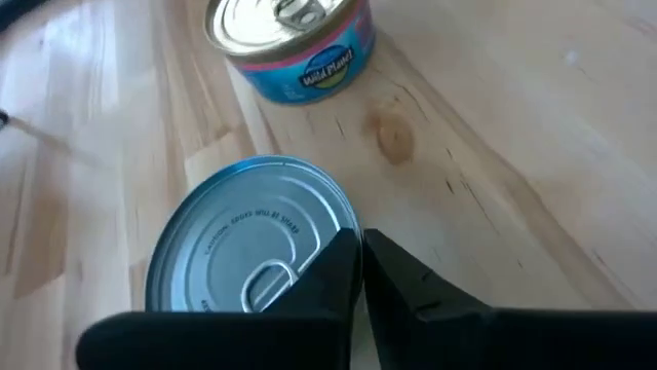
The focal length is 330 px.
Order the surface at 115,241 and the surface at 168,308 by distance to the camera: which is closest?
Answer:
surface at 168,308
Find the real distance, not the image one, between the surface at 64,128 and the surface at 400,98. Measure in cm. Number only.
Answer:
24.4
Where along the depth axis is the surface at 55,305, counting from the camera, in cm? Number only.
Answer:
17.4
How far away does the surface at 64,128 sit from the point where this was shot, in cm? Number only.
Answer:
24.2
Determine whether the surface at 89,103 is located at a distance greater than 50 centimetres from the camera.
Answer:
nope
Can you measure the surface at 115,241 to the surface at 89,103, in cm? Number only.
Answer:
12.8
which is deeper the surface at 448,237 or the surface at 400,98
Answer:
surface at 400,98
